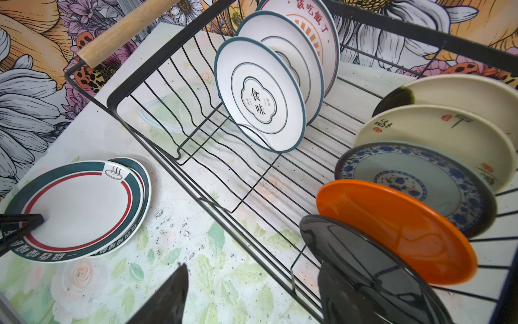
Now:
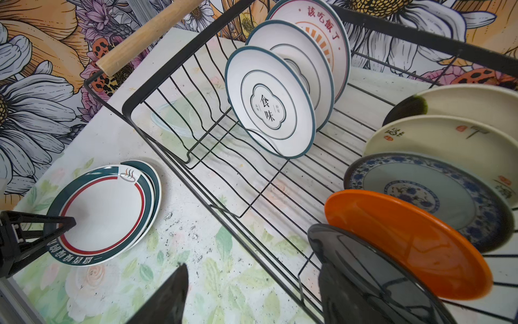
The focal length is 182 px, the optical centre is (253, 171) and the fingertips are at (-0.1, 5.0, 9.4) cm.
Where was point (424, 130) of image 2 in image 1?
[411, 120]
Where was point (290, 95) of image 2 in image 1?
[281, 88]
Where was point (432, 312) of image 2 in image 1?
[421, 297]
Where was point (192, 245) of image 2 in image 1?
[183, 243]
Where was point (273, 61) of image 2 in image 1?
[263, 52]
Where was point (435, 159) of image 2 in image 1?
[422, 148]
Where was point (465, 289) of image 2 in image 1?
[452, 273]
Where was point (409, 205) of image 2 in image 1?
[399, 192]
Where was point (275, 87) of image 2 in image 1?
[266, 80]
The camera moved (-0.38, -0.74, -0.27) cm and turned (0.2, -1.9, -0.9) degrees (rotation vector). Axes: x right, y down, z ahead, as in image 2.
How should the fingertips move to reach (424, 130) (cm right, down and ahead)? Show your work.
Same point in image 1: (411, 120)
Lens distortion: small
Without the rotation = (411, 120) rotated by (-0.2, 1.9, 0.9) degrees = (423, 122)
Shift in y = 122 - 130 = -8 px, too small to triangulate
Depth by eye: about 20.6 cm
Right of the camera: about 19.4 cm
Down from the camera: about -4.4 cm
From the fingertips = (right, down, depth) - fingertips = (19.4, -4.4, 20.6) - (-0.1, 5.0, 9.4) = (19.5, -9.4, 11.2) cm
Between the fingers? no
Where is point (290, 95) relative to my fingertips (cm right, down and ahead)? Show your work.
Same point in image 1: (281, 88)
Lens distortion: small
Without the rotation = (281, 88) rotated by (-0.2, 1.9, 0.9) degrees = (288, 89)
Shift in y = 89 - 95 = -6 px, too small to triangulate
Depth by eye: about 25.3 cm
Right of the camera: about 5.1 cm
Down from the camera: about -9.9 cm
From the fingertips = (right, down, depth) - fingertips = (5.1, -9.9, 25.3) - (-0.1, 5.0, 9.4) = (5.2, -14.9, 15.9) cm
Between the fingers? no
